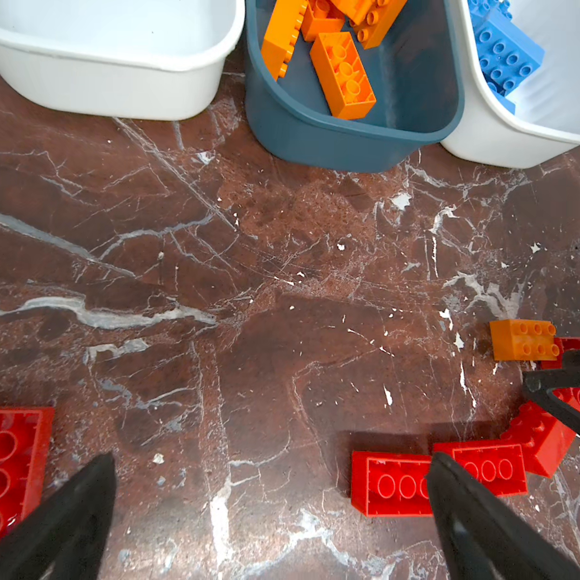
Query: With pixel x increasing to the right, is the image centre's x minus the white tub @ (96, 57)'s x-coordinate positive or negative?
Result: Positive.
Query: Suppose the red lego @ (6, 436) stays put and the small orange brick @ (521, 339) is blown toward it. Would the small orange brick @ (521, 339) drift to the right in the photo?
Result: No.
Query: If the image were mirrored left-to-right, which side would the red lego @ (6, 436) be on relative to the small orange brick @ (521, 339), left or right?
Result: Right.
